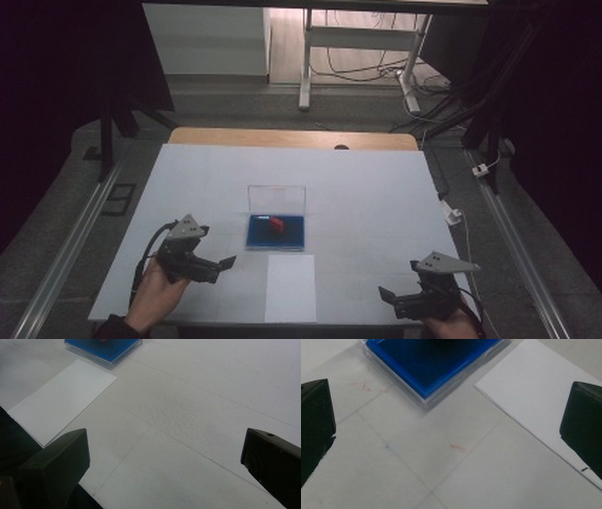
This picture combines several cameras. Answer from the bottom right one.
> Distance from the spot at (337, 361) to the blue case seen at (440, 353)?
a: 0.42 metres b: 0.05 metres c: 0.21 metres d: 0.10 metres
d
> The spot at (534, 471) — depth?
a: 0.20 metres b: 0.40 metres c: 0.80 metres d: 0.10 metres
a
> Tell me the distance from the viewpoint to the blue case seen at (440, 353).
a: 0.22 metres b: 0.11 metres
a
> What's the camera depth reading for the spot at (495, 449)?
a: 0.10 metres b: 0.20 metres c: 0.14 metres
b
> how far is the spot at (457, 401) from the spot at (329, 369) in real life
a: 0.18 metres b: 0.13 metres c: 0.09 metres
b
> Work out how far the spot at (457, 401) is from the camera's viewpoint.
a: 0.70 metres b: 1.26 metres c: 0.39 metres d: 0.21 metres
d
> What's the distance between the spot at (526, 461) and the spot at (450, 382)?
a: 0.04 metres b: 0.20 metres c: 0.09 metres d: 0.45 metres
c
> the depth at the spot at (337, 361)?
a: 0.21 metres b: 0.11 metres
a
